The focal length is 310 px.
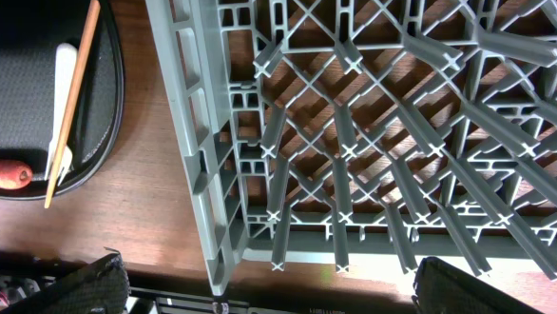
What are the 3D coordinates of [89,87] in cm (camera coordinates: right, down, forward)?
(-18.5, -6.8, 29.6)

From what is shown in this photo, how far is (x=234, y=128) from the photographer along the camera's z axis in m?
0.29

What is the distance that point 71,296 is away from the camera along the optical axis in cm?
6.8

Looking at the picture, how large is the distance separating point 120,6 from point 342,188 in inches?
9.62

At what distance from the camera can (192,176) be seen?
0.22 metres

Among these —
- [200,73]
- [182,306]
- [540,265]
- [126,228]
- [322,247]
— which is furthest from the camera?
[182,306]

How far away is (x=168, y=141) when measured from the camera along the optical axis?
0.32m

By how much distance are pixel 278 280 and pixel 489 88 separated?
313 millimetres

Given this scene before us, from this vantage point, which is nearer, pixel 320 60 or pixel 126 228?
pixel 320 60

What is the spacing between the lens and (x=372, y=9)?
0.23m

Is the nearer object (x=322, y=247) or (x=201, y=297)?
(x=322, y=247)

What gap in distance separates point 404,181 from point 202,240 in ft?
0.55

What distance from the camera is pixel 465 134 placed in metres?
0.26

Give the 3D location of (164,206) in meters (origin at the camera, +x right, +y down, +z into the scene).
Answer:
(-0.135, 0.058, 0.363)

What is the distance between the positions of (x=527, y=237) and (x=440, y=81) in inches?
6.01

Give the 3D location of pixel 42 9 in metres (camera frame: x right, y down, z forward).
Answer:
(-0.210, -0.130, 0.267)

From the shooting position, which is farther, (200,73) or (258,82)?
(258,82)

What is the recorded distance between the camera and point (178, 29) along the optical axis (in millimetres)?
183

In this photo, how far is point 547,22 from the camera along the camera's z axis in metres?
0.23

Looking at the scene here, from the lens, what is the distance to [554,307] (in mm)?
375

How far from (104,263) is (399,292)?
1.286 ft

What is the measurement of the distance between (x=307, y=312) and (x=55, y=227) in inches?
13.87

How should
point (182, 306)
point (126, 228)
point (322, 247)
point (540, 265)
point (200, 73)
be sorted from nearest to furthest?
1. point (200, 73)
2. point (540, 265)
3. point (322, 247)
4. point (126, 228)
5. point (182, 306)
